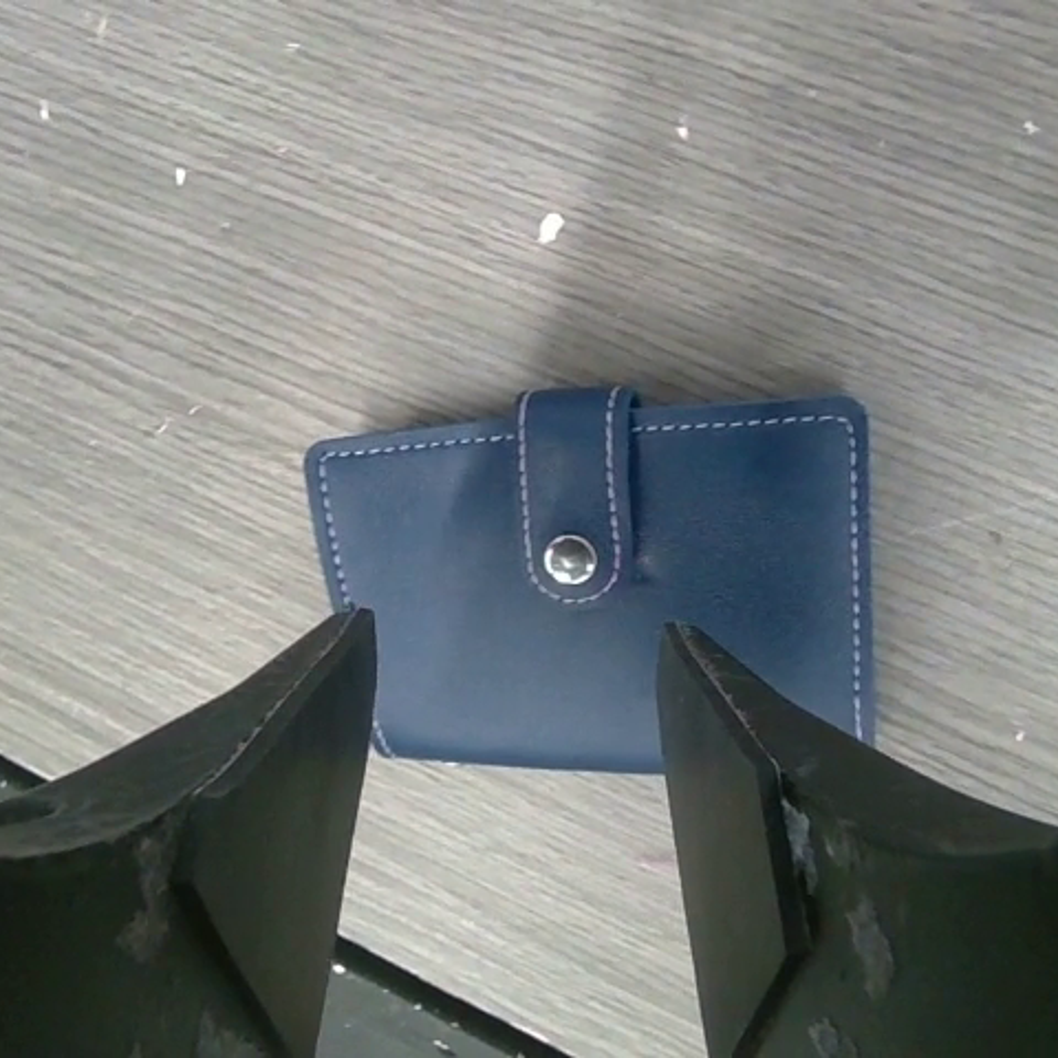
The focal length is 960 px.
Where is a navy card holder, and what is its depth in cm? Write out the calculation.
Pixel: (587, 519)
Opposite edges: (329, 589), (866, 572)
Apparent size = sqrt((866 - 329)^2 + (589 - 572)^2) = 537 px
Real size ≈ 10.5 cm
Depth = focal length * real size / apparent size = 960 * 10.5 / 537 = 18.8 cm
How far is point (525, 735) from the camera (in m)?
0.20
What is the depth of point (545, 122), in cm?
17.5
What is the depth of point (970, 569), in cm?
17.8
